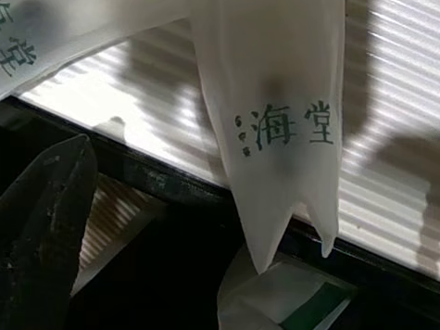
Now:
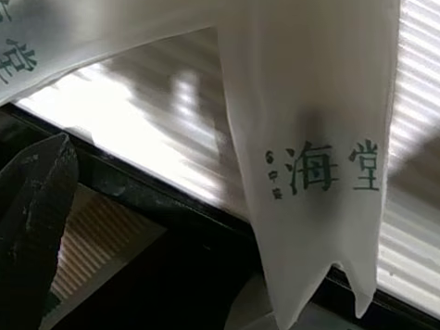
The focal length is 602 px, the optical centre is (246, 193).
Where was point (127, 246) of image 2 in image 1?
[126, 227]
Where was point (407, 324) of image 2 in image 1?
[374, 271]
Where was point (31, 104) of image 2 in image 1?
[34, 96]
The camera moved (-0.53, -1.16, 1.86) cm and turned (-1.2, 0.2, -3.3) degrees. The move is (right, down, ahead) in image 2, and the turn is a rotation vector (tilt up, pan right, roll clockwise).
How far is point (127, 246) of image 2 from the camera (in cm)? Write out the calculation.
In image 1: (126, 227)
Lens distortion: small
Corrected for the turn = (126, 227) rotated by (1.2, -0.2, 3.3) degrees = (123, 207)
Shift in y = 207 − 246 = -39 px
Pixels from centre = 207 − 193 = 14 px
Depth = (focal length × move down − pixels from centre × move ahead) ÷ shift = (602 × (-1.16) − 14 × 1.86) ÷ (-39) = (-698.32 − 26.04) ÷ (-39) = -724.36 ÷ (-39) = 18.6 cm
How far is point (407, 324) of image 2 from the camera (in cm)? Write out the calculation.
In image 1: (374, 271)
Lens distortion: small
Corrected for the turn = (374, 271) rotated by (1.2, -0.2, 3.3) degrees = (367, 265)
Shift in y = 265 − 324 = -59 px
Pixels from centre = 265 − 193 = 72 px
Depth = (focal length × move down − pixels from centre × move ahead) ÷ shift = (602 × (-1.16) − 72 × 1.86) ÷ (-59) = (-698.32 − 133.92) ÷ (-59) = -832.24 ÷ (-59) = 14.1 cm
